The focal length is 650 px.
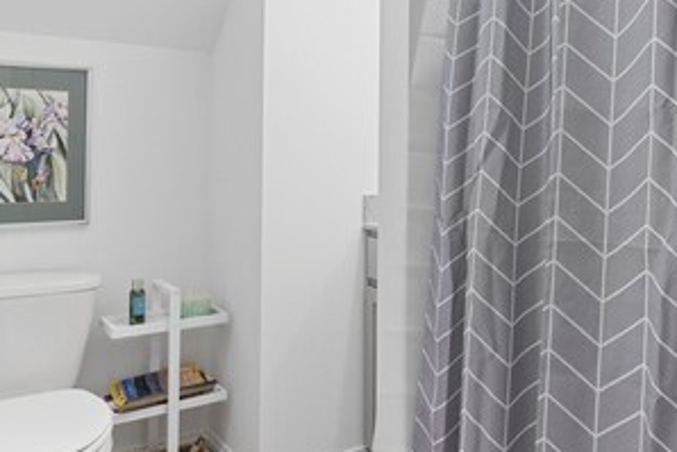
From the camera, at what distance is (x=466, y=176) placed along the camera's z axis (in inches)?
38.8

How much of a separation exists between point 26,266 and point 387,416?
1.64m

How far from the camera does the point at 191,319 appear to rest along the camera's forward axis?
7.90ft

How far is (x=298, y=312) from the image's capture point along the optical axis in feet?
7.45

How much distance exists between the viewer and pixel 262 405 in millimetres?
2246

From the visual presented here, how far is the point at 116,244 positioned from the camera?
8.27 ft

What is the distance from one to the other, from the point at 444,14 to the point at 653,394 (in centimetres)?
69

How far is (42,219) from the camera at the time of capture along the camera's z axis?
7.96 feet

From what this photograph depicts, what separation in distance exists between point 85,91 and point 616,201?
208 centimetres

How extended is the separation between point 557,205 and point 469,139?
0.20m

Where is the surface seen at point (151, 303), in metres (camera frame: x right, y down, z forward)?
(-0.60, 0.25, 2.49)

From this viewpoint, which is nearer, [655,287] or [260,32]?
[655,287]

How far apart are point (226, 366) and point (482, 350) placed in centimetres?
171

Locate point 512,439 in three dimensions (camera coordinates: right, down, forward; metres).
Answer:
(0.26, 0.31, 0.96)

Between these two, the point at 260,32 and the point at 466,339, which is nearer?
the point at 466,339

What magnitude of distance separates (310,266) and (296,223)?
154 mm

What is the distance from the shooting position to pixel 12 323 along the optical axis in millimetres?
2205

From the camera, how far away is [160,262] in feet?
8.52

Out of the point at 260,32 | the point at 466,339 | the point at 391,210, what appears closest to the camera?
the point at 466,339

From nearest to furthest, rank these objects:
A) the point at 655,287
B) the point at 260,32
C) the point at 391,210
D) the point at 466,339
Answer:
the point at 655,287, the point at 466,339, the point at 391,210, the point at 260,32

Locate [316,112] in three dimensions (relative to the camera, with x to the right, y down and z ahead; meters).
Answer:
(-0.06, -0.39, 2.23)

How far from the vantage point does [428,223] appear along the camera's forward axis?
3.72 ft

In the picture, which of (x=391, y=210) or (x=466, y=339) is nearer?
(x=466, y=339)
